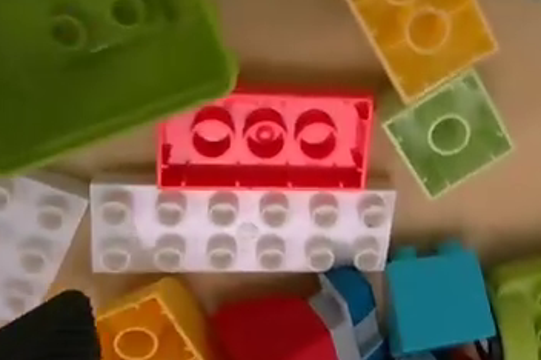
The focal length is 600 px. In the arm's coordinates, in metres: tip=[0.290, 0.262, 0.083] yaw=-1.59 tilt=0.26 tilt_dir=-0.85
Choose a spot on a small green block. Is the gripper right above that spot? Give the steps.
Small green block: pixel (448, 133)
Where the gripper would land: (298, 130)
Offset right in the picture ≈ 0.045 m
Offset up in the picture ≈ -0.001 m
Picture right, in the arm's axes = (cos(yaw), sin(yaw)) = (cos(-1.59), sin(-1.59)) = (-0.019, -1.000)
Picture up, in the arm's axes = (-sin(yaw), cos(yaw)) = (1.000, -0.019)
Move = offset right · picture right + offset up · picture up = 0.045 · (-0.019, -1.000) + (-0.001) · (1.000, -0.019) = (-0.002, -0.045) m
New position = tip + move = (0.290, 0.262) + (-0.002, -0.045) = (0.288, 0.217) m
Length of the move = √((-0.002)² + (-0.045)²) = 0.045 m
Lined up (within 0.02 m)? 0.045 ≥ 0.02, so no
